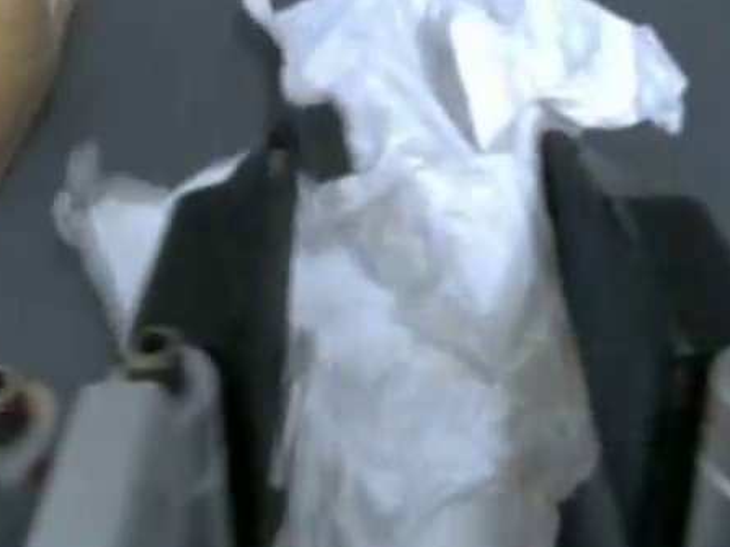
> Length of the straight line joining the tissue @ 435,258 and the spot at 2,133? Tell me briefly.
Roughly 0.080 m in a straight line.
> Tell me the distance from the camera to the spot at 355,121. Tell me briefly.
Roughly 0.139 m from the viewpoint.
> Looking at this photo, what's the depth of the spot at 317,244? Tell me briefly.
0.130 m from the camera.
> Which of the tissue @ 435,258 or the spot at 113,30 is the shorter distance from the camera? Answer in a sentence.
That's the tissue @ 435,258.
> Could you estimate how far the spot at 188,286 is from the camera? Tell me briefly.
0.096 m, roughly.
